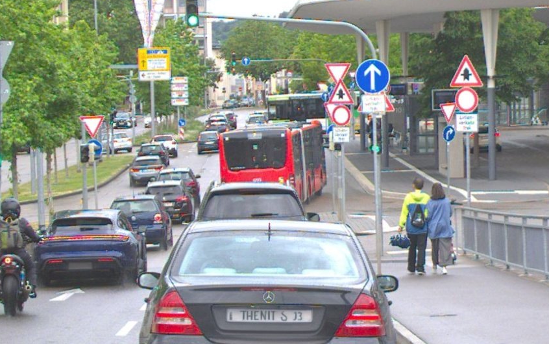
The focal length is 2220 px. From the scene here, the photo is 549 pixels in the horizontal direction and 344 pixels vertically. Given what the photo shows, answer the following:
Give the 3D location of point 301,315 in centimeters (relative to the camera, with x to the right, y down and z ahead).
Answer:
(16, 87, 1364)

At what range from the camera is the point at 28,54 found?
47.4 meters

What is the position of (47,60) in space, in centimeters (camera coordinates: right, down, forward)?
(-571, -277, 5585)

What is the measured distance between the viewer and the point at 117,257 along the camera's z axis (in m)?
39.6

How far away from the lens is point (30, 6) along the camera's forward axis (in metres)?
55.3

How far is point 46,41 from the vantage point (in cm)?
5571

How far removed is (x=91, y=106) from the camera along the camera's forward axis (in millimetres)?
64468

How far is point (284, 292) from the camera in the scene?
13668 millimetres

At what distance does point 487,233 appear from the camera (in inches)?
1783

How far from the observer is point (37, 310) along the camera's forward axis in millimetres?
30259

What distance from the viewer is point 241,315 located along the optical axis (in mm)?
13676
